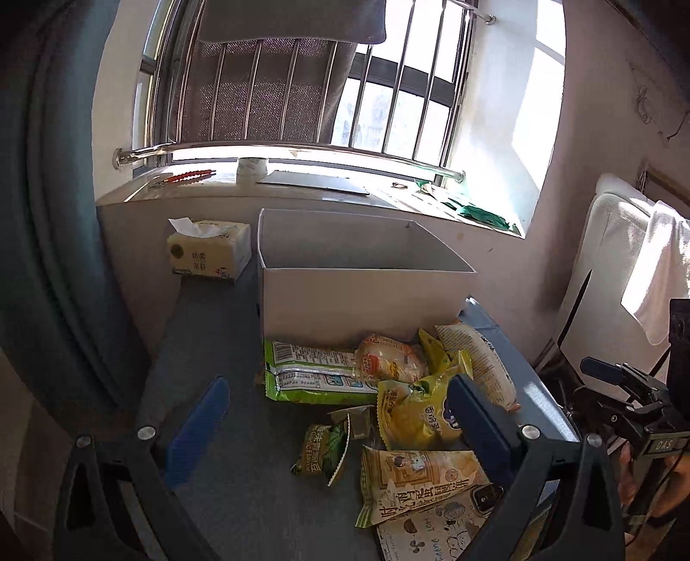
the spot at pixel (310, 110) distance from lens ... 74.7 centimetres
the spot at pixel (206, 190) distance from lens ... 49.4 centimetres
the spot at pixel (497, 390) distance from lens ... 26.3 centimetres
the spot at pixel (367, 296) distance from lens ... 30.7 centimetres
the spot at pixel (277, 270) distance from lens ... 25.6 centimetres
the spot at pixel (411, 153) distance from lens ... 89.1 centimetres
